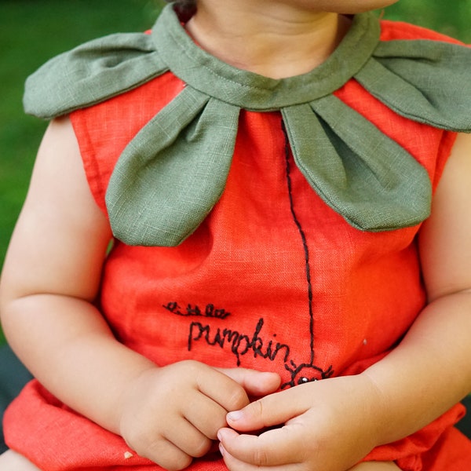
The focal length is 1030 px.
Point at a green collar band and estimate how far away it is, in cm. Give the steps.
Position in the image: (257, 84)
Opposite edges: (168, 67), (359, 68)
Apparent size = √((359 - 168)² + (68 - 67)²) = 191 px
Physical size ≈ 11.8 cm
Distance = focal length · physical size / apparent size = 1030 · 11.8 / 191 = 63.6 cm
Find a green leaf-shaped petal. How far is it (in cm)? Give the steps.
Position in the image: (172, 171)
Opposite edges: (128, 243), (217, 100)
Apparent size = √((217 - 128)² + (243 - 100)²) = 168 px
Physical size ≈ 10.0 cm
Distance = focal length · physical size / apparent size = 1030 · 10.0 / 168 = 61.3 cm
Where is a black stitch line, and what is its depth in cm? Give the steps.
Position in the image: (302, 237)
Opposite edges: (283, 122), (312, 364)
Apparent size = √((312 - 283)² + (364 - 122)²) = 244 px
Physical size ≈ 14.6 cm
Distance = focal length · physical size / apparent size = 1030 · 14.6 / 244 = 61.6 cm
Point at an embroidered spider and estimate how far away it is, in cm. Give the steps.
Position in the image: (305, 374)
Opposite edges: (281, 385), (333, 370)
Apparent size = √((333 - 281)² + (385 - 370)²) = 54 px
Physical size ≈ 3.2 cm
Distance = focal length · physical size / apparent size = 1030 · 3.2 / 54 = 61.0 cm
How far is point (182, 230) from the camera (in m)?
0.60
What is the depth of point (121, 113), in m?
0.64
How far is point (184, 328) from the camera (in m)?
0.65
